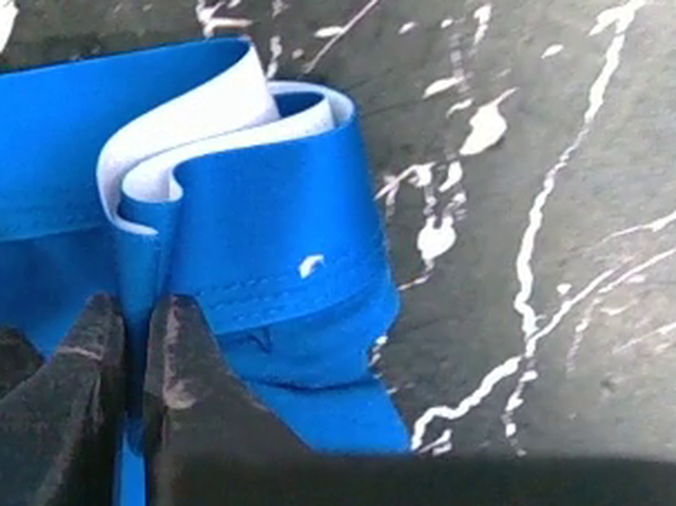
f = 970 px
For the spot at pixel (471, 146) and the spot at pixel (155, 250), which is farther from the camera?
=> the spot at pixel (471, 146)
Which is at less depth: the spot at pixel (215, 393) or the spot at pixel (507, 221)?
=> the spot at pixel (215, 393)
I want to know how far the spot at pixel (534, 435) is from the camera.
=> 7.7 inches
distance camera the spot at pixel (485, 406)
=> 7.7 inches
